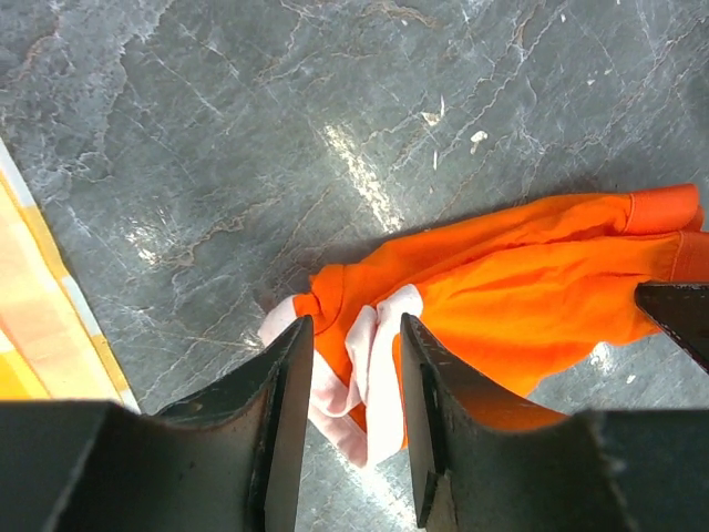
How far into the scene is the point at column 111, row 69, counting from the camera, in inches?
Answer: 5.6 in, roughly.
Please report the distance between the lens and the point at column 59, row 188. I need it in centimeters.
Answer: It's about 14.9 cm away.
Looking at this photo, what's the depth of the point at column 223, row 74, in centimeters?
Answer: Its depth is about 15.4 cm.
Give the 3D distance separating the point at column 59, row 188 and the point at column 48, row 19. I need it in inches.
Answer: Estimated: 2.1 in.
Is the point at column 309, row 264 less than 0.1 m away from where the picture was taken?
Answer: No.
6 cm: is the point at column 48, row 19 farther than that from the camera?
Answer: Yes.
